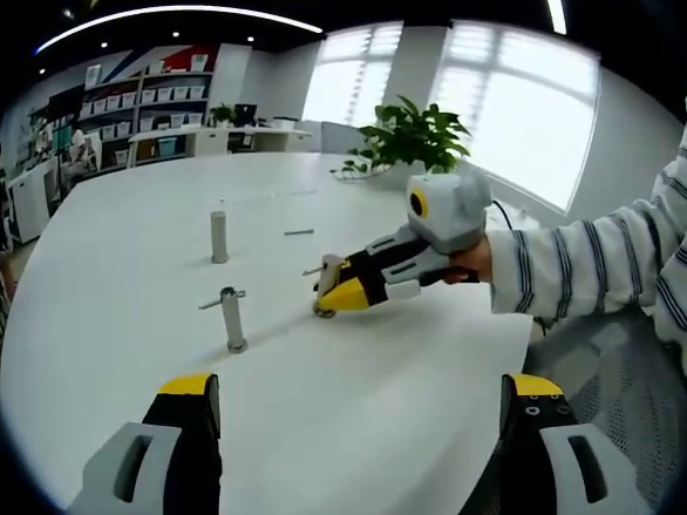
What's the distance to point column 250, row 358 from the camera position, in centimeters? 19.2 centimeters
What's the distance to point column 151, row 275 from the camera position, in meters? 0.243 meters
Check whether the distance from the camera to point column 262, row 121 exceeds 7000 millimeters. nope
